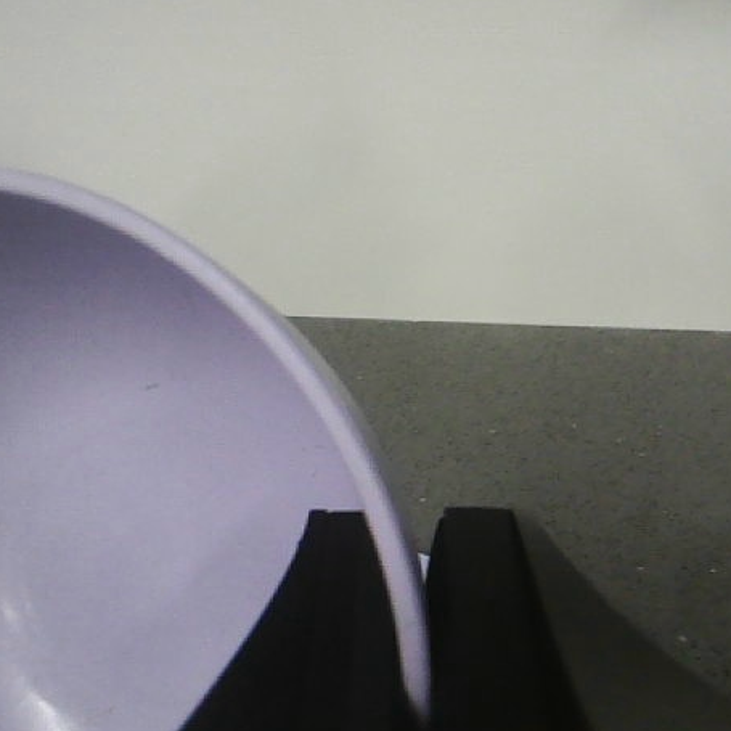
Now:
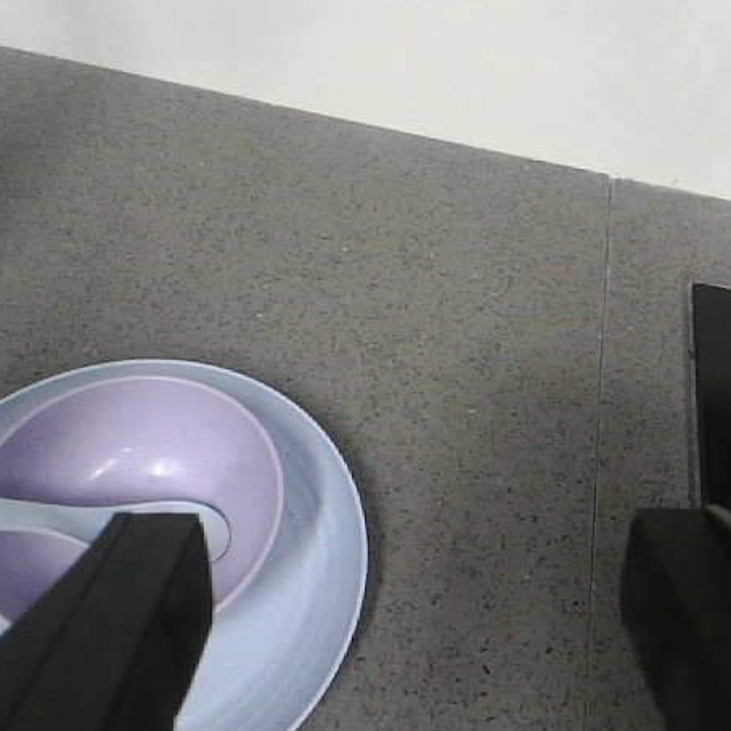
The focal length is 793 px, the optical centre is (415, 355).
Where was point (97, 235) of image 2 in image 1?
hidden
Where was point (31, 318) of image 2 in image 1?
hidden
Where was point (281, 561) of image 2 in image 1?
hidden
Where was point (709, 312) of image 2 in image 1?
out of view
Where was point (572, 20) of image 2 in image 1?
[669, 202]
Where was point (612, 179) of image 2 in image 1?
out of view
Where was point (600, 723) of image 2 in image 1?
out of view
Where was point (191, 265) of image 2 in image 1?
hidden
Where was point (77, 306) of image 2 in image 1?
hidden
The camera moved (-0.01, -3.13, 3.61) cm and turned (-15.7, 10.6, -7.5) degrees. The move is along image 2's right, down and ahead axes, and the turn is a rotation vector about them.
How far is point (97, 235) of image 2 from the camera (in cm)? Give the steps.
Match in image 1: hidden, so can't triangulate
Depth ≈ 52.7 cm
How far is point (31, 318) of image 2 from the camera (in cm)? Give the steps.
Match in image 1: hidden, so can't triangulate
Depth ≈ 47.9 cm
